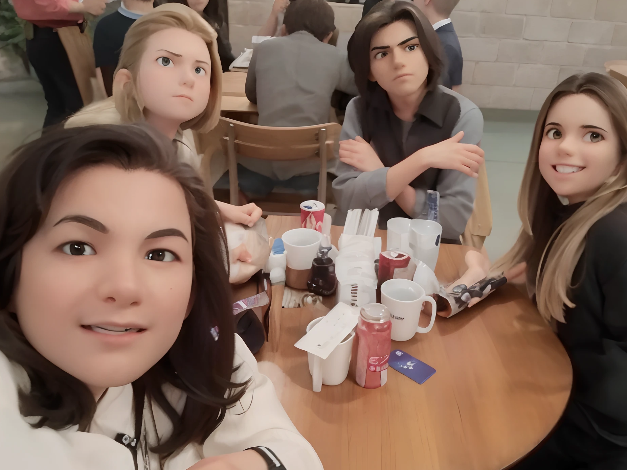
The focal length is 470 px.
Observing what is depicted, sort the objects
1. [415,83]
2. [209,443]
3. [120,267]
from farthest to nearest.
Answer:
[415,83] > [209,443] > [120,267]

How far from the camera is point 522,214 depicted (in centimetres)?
117

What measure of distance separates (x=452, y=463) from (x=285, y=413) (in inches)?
10.9

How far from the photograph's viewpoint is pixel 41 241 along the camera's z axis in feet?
1.68

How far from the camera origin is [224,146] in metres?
1.99

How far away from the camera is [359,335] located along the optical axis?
85cm

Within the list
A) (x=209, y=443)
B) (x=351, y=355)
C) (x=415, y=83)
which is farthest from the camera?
(x=415, y=83)

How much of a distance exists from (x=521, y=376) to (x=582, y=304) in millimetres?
235

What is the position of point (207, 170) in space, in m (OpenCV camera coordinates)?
(-0.46, -0.28, 2.07)

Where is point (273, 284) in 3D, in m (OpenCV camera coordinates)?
(-0.10, 0.12, 1.17)

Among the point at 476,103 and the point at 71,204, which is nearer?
the point at 71,204

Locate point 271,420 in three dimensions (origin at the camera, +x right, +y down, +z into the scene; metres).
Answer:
(-0.06, 0.28, 0.71)

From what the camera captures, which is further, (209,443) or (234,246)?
(234,246)

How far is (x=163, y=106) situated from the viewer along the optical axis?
1191mm

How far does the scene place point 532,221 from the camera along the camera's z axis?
1.17 metres

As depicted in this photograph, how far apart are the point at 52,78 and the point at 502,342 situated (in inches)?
97.6

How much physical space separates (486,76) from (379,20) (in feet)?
11.6

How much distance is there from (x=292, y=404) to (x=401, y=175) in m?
0.81

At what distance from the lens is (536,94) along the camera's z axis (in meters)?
4.52

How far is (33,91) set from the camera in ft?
7.81

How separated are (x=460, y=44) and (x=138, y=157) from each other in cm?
436

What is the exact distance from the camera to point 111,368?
538 millimetres

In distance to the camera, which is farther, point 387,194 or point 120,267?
point 387,194
